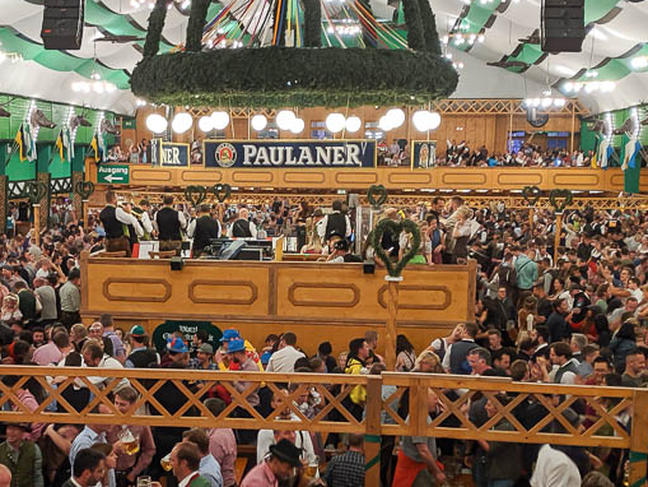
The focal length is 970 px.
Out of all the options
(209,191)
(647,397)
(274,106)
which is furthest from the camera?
(209,191)

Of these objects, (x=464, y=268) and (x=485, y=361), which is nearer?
(x=485, y=361)

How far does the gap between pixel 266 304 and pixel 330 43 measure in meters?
8.81

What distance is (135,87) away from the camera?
10.9 ft

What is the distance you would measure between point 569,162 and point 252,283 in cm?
2266

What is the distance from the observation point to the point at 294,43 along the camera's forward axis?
10.5ft

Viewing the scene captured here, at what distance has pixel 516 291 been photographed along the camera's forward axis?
582 inches

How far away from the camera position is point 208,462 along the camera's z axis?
5.66 m

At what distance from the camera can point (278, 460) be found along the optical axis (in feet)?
17.6

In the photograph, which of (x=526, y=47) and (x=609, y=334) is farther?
(x=526, y=47)

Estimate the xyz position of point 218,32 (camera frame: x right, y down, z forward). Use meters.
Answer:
(-0.39, -0.76, 3.58)

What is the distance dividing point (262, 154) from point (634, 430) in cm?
1603

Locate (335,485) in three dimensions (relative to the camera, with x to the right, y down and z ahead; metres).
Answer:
(0.07, 1.47, 5.81)

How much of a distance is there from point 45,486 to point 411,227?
13.0 ft

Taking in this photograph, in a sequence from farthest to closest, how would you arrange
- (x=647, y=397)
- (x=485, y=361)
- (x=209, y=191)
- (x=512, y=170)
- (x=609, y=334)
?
(x=512, y=170)
(x=209, y=191)
(x=609, y=334)
(x=485, y=361)
(x=647, y=397)

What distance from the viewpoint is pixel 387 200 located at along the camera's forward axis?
2305cm

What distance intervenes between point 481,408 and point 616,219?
18255 mm

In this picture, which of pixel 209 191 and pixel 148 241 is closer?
pixel 148 241

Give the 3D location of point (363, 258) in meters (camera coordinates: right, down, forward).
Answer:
(0.49, 0.19, 12.37)

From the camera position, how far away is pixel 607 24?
2166cm

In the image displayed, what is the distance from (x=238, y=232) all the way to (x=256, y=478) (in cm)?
1084

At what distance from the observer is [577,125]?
36.6m

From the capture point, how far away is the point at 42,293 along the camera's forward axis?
474 inches
